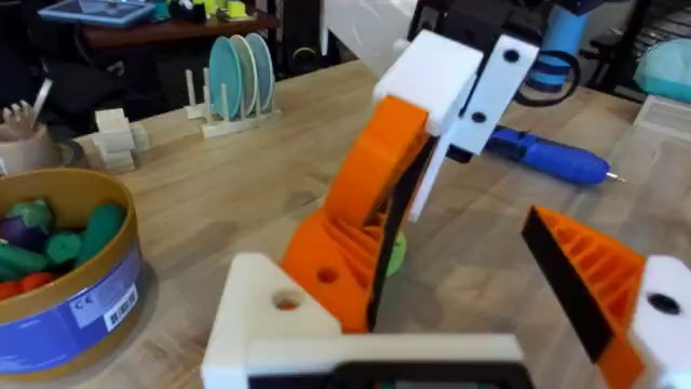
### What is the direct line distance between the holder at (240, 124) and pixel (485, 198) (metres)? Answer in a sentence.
As the crow flies, the holder at (240, 124) to pixel (485, 198) is 0.362 m.

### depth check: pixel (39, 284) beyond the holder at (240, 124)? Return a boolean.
false

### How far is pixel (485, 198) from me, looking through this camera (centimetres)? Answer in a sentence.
The depth of pixel (485, 198) is 49.8 cm.

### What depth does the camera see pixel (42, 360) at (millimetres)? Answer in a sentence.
From the viewpoint of this photo, pixel (42, 360) is 250 mm away.

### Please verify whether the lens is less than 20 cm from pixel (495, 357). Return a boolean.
true

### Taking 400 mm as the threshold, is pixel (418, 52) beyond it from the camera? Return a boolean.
false

